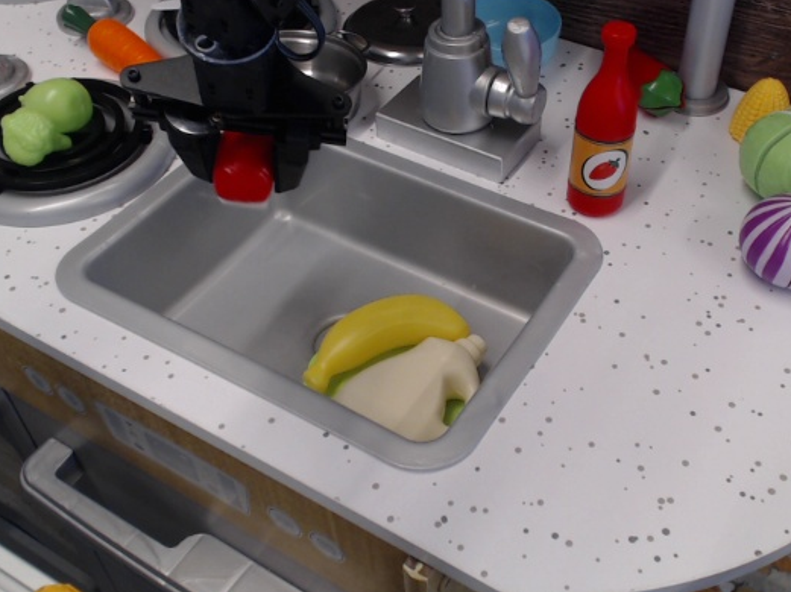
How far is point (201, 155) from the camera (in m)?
0.461
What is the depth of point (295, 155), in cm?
44.2
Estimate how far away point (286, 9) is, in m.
0.371
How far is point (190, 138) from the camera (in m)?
0.435
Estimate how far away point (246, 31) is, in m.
0.367
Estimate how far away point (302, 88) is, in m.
0.427
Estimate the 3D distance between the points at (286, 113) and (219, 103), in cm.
2.9
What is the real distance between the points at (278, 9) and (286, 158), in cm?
9.5
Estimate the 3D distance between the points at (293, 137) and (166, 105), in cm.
6.0
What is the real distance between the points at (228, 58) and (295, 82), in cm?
5.6
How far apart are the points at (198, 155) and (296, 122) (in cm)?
5.9
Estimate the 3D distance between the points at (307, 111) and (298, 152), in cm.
2.5
